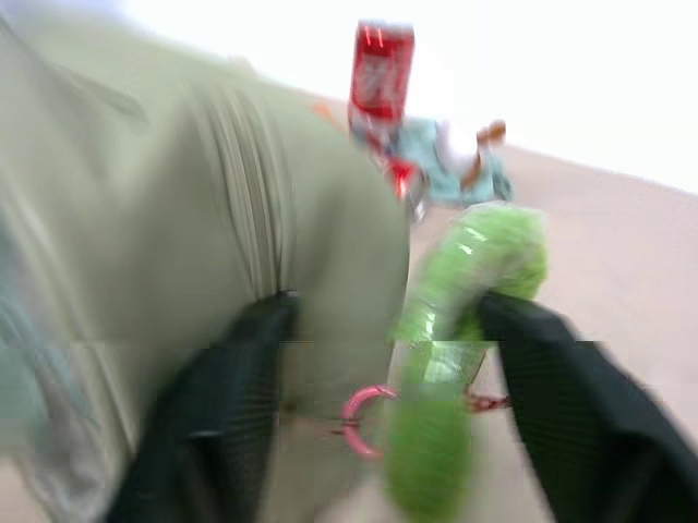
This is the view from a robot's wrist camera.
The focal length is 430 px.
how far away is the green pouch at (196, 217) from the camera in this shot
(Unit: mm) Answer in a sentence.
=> From where the picture was taken, the green pouch at (196, 217) is about 90 millimeters away.
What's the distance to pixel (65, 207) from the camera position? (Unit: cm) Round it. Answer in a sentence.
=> In this image, the depth of pixel (65, 207) is roughly 7 centimeters.
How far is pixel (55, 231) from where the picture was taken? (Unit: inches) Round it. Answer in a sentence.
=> Looking through the camera, pixel (55, 231) is about 3 inches away.
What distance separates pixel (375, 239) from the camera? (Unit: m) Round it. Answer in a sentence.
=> Looking through the camera, pixel (375, 239) is about 0.12 meters away.
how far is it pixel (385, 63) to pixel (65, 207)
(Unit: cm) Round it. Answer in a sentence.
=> Taking depth into account, pixel (385, 63) and pixel (65, 207) are 38 centimeters apart.
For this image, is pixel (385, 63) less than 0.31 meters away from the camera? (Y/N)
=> N
